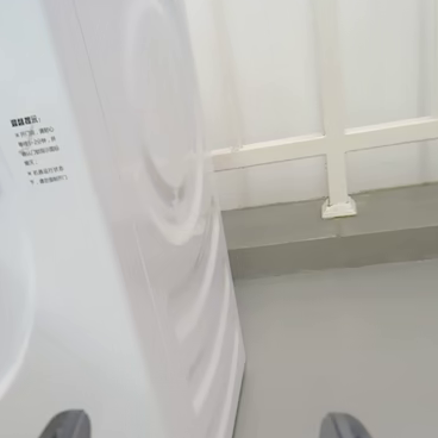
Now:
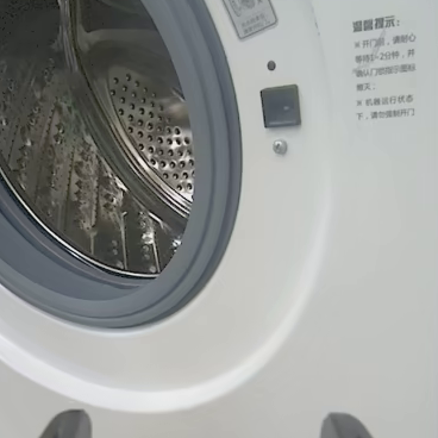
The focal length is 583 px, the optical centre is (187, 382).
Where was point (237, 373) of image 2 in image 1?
out of view
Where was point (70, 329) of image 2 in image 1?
out of view
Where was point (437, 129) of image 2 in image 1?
[84, 188]
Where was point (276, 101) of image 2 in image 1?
out of view
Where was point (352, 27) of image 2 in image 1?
[11, 124]
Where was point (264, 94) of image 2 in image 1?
out of view
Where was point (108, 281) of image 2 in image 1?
out of view
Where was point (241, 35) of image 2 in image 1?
out of view
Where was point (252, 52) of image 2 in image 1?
out of view
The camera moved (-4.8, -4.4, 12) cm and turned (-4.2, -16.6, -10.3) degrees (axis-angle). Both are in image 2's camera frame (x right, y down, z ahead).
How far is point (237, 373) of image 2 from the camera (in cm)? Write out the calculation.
Same point in image 1: out of view, so can't triangulate
Estimated depth ≈ 45.4 cm
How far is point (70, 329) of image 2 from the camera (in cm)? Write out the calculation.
Same point in image 1: out of view, so can't triangulate
Estimated depth ≈ 55.0 cm
